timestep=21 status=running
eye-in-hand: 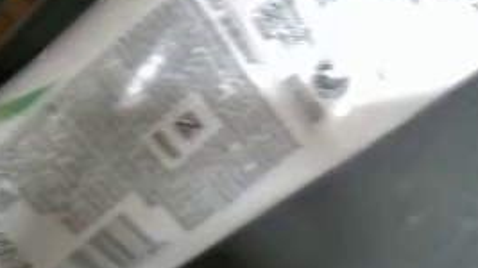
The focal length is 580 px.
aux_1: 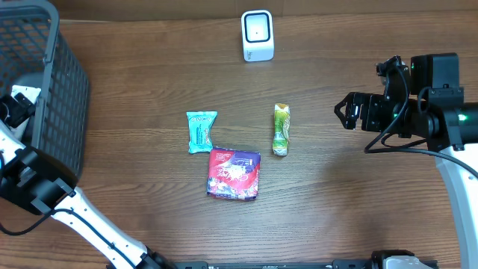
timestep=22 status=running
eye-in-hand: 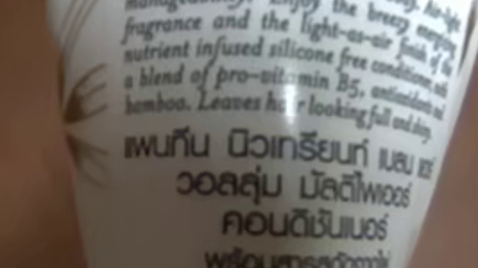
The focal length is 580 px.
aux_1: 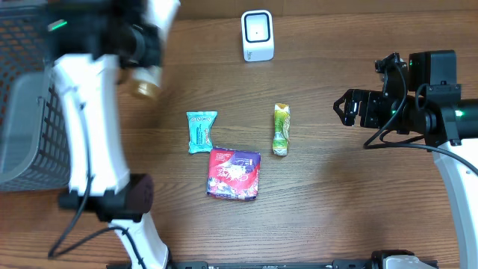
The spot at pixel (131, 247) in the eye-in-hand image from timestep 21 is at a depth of 110 mm.
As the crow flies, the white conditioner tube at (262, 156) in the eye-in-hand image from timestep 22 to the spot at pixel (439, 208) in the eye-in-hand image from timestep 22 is 396 mm.
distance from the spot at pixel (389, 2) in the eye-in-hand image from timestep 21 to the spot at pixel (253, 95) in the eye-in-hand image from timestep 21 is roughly 29 mm
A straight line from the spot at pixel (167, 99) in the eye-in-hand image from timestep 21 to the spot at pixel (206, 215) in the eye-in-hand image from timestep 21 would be 24 mm long.
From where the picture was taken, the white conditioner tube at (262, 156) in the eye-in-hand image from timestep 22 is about 65 mm away.
